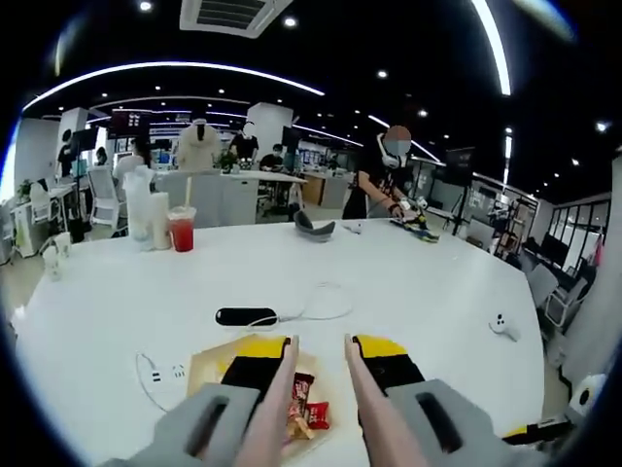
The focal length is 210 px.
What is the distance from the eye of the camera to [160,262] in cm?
45.3

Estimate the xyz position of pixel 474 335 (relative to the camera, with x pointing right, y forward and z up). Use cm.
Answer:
(41.7, 38.1, -24.9)

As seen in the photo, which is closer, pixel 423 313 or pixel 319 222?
pixel 423 313

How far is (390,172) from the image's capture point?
141.7 cm

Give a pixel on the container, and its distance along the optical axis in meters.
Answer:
(209, 358), 0.228 meters

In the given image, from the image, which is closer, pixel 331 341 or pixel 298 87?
pixel 331 341

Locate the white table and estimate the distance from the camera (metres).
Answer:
[418,292], 0.562 metres

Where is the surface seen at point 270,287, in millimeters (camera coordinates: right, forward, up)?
(-112, 475, -111)

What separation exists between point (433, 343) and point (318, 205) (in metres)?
4.433

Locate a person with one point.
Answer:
(384,180)

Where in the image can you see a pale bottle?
(139, 206)

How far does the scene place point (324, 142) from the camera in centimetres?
557.1

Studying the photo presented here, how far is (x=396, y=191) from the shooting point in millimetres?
1486

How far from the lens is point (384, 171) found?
139.2cm

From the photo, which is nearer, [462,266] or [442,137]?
[462,266]

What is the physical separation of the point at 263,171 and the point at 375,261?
3402 mm

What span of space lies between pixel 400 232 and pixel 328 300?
88.0 cm

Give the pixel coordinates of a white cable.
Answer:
(322, 318)

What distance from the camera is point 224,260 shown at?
546 millimetres

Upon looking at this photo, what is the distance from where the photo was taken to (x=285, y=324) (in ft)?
1.227

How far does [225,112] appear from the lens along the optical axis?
4721 mm

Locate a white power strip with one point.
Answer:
[160, 373]

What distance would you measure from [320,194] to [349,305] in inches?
169.37
